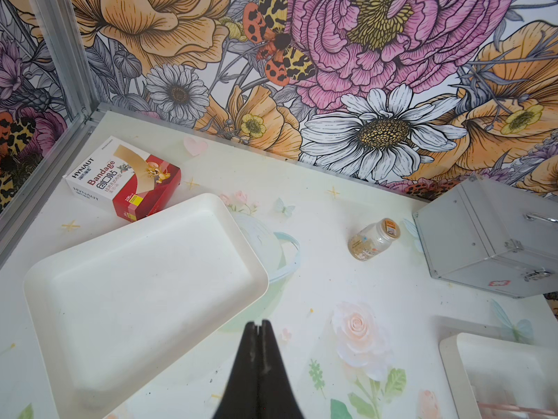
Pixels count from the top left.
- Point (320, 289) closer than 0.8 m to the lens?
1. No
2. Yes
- 2
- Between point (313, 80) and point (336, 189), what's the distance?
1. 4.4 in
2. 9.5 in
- 2
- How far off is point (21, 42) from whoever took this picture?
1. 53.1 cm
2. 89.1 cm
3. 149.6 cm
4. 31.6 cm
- 4
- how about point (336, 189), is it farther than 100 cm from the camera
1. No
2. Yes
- 1
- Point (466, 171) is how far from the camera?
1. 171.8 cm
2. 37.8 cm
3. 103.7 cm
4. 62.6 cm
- 4
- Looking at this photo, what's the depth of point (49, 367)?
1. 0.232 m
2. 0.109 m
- 1
